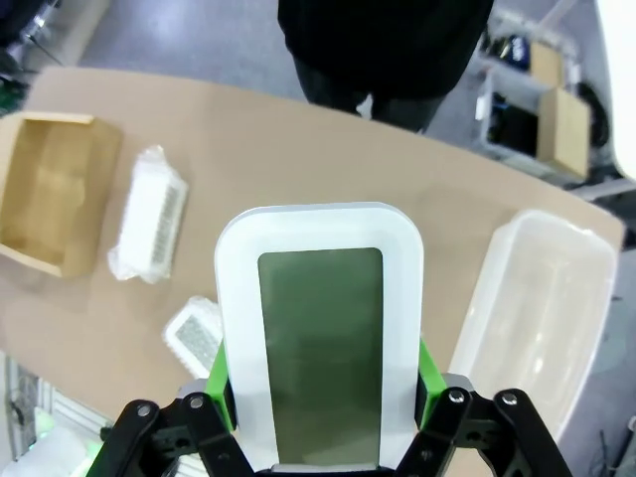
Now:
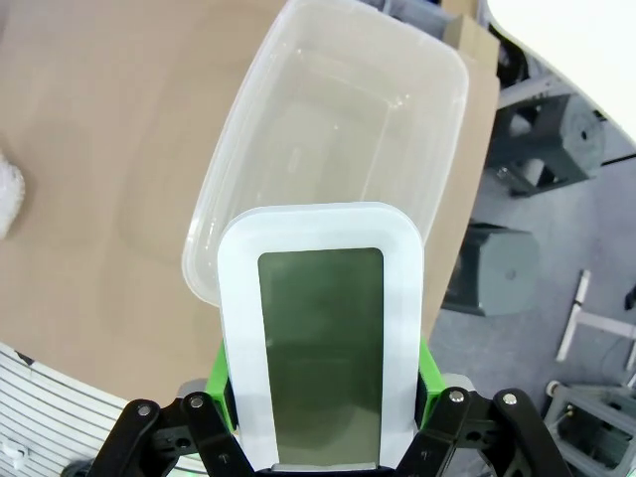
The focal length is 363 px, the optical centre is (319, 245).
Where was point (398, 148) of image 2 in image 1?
[560, 303]
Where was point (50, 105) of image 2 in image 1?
hidden
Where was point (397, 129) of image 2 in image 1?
[559, 288]
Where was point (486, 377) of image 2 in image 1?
[578, 418]
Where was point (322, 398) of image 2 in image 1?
moved
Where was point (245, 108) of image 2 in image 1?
[488, 317]
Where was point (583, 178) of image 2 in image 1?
out of view
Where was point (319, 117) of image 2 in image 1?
[510, 288]
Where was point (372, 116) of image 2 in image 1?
[544, 281]
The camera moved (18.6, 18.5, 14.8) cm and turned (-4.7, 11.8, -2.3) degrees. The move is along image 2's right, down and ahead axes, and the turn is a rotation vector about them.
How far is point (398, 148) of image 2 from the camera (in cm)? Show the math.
Match in image 1: (560, 303)
Lens distortion: too large to triangulate
Estimated depth ≈ 43.3 cm
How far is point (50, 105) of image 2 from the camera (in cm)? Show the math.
Match in image 1: hidden, so can't triangulate
Estimated depth ≈ 35.0 cm
